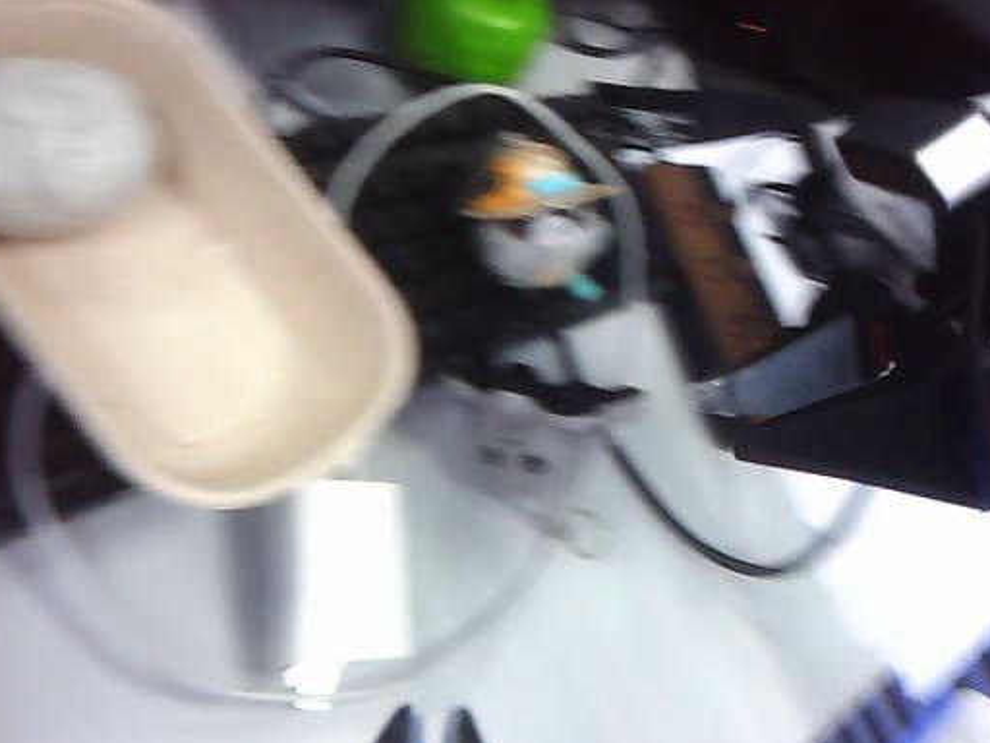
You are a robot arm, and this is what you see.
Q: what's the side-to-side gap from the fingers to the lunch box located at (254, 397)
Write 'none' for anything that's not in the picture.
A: Looks like 0.094 metres to the left.
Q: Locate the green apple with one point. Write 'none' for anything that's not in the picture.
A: (474, 10)
